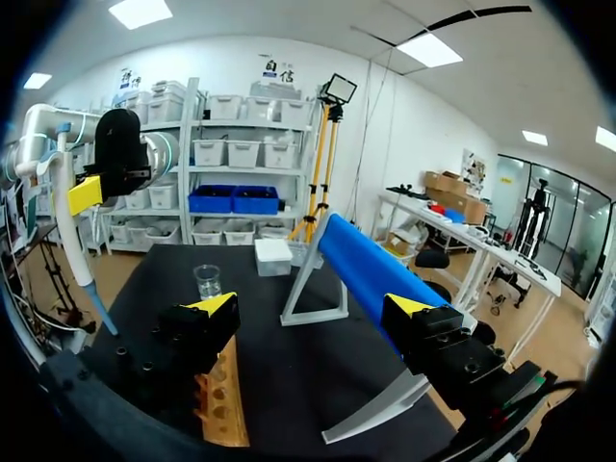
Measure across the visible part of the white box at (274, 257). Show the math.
True size ≈ 10.3 cm
Opposite edges: (256, 257), (291, 257)
Size in the image = 291 - 256 = 35 px
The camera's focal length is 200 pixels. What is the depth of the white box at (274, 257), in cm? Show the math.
Depth = focal length * true size / size in the image = 200 * 10.3 / 35 = 58.9 cm
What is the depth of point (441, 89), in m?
2.223
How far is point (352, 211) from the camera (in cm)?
272.8
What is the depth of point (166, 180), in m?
1.822
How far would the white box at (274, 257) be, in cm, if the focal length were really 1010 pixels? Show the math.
Depth = focal length * true size / size in the image = 1010 * 10.3 / 35 = 297.2 cm
